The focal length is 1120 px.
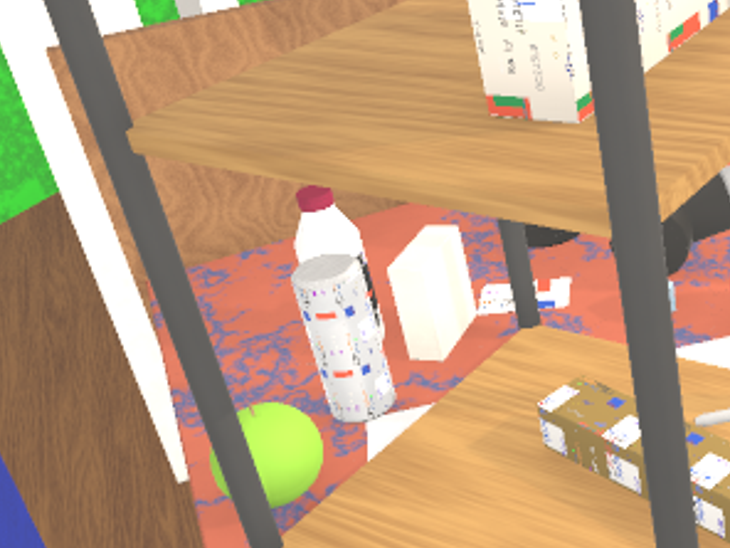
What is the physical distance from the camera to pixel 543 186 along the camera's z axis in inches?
19.13

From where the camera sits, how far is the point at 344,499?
83.6 centimetres

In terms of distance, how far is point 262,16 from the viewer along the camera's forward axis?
3.913 ft

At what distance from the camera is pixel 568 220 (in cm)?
46.9

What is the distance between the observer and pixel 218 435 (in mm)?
756

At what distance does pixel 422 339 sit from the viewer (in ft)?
3.250

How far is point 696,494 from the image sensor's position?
0.695 metres

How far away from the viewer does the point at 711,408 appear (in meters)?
0.816
